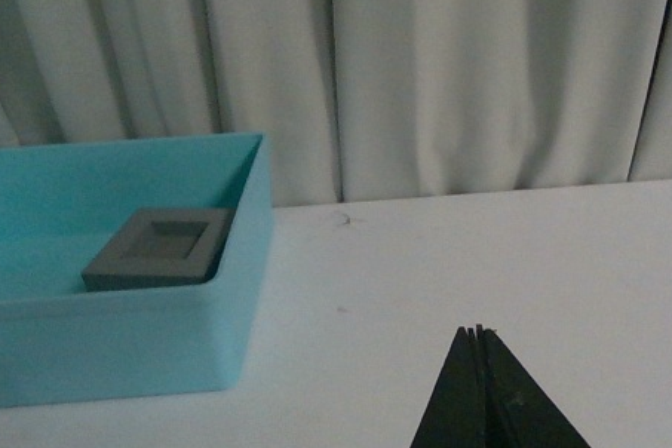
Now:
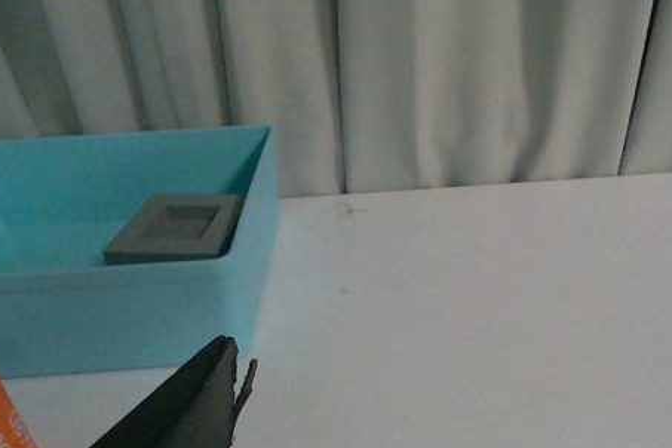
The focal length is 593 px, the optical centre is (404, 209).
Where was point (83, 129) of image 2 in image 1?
[64, 133]
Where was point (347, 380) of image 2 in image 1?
[345, 410]
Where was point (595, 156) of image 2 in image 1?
[604, 161]
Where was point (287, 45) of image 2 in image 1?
[279, 47]
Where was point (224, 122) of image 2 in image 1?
[214, 127]
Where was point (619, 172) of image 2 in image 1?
[629, 178]
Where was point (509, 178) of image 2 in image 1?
[514, 185]
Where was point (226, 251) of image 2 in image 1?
[212, 274]
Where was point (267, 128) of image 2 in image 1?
[259, 135]
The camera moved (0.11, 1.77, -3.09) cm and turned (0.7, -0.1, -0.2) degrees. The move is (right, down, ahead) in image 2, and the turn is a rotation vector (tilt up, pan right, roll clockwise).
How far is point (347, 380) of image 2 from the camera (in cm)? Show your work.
In image 1: (345, 410)
Lens distortion: small
With the camera's turn undone = (345, 410) rotated by (-0.7, 0.1, 0.2) degrees = (345, 418)
Disparity in y = 418 − 380 = 38 px
Pixels from centre = 418 − 209 = 209 px
Depth = (focal length × move down − pixels from centre × move ahead) ÷ disparity = (593 × 1.77 − 209 × (-3.09)) ÷ 38 = (1049.61 − (-645.81)) ÷ 38 = 1695.42 ÷ 38 = 44.6 cm
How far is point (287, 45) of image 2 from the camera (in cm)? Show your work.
In image 1: (279, 47)
Lens distortion: small
With the camera's turn undone = (279, 47) rotated by (-0.7, 0.1, 0.2) degrees = (281, 54)
Disparity in y = 54 − 45 = 9 px, too small to triangulate
Estimated depth ≈ 59.0 cm
